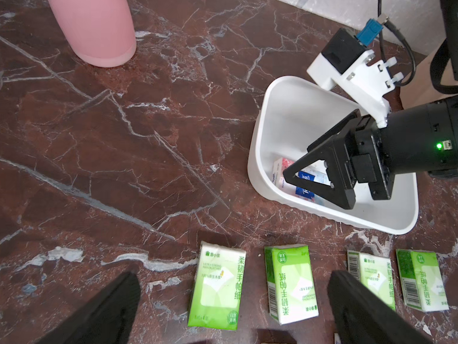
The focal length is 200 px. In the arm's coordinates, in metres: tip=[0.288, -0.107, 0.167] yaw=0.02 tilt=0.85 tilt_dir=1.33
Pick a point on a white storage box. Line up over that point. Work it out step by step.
White storage box: at (303, 109)
Where the gripper would land: (198, 259)
Offset right in the picture ≈ 0.147 m
Offset up in the picture ≈ 0.195 m
Picture right, in the arm's axes = (cos(yaw), sin(yaw)) = (cos(0.02), sin(0.02)) = (1.000, 0.020)
Picture up, in the arm's axes = (-sin(yaw), cos(yaw)) = (-0.020, 1.000)
Move = offset right × picture right + offset up × picture up = 0.147 × (1.000, 0.020) + 0.195 × (-0.020, 1.000) = (0.143, 0.198) m
New position = tip + move = (0.288, -0.107) + (0.143, 0.198) = (0.431, 0.091) m
Distance to move = √(0.143² + 0.198²) = 0.244 m
Lined up already (within 0.02 m)? 0.244 ≥ 0.02, so no
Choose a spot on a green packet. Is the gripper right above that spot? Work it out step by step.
Green packet: at (215, 303)
Where the gripper would land: (198, 259)
Offset right in the picture ≈ 0.020 m
Offset up in the picture ≈ -0.039 m
Picture right, in the arm's axes = (cos(yaw), sin(yaw)) = (cos(0.02), sin(0.02)) = (1.000, 0.020)
Picture up, in the arm's axes = (-sin(yaw), cos(yaw)) = (-0.020, 1.000)
Move = offset right × picture right + offset up × picture up = 0.020 × (1.000, 0.020) + (-0.039) × (-0.020, 1.000) = (0.021, -0.039) m
New position = tip + move = (0.288, -0.107) + (0.021, -0.039) = (0.309, -0.146) m
Distance to move = √(0.021² + (-0.039)²) = 0.044 m
Lined up (within 0.02 m)? 0.044 ≥ 0.02, so no
